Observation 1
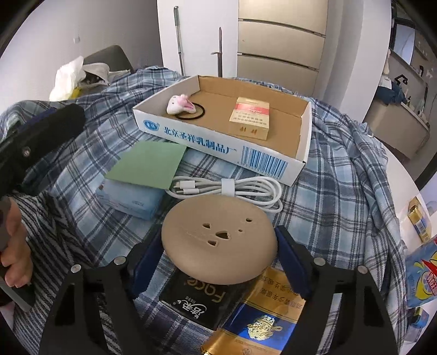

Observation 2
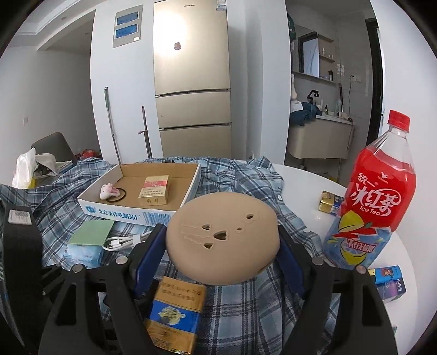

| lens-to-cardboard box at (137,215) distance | 0.254 metres |
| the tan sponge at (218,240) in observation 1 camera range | 0.090 metres |
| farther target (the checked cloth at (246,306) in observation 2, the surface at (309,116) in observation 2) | The surface at (309,116) in observation 2 |
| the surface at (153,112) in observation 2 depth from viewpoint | 1.503 metres |
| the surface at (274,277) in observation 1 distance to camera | 0.104 metres |
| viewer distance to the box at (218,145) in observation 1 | 0.184 metres |
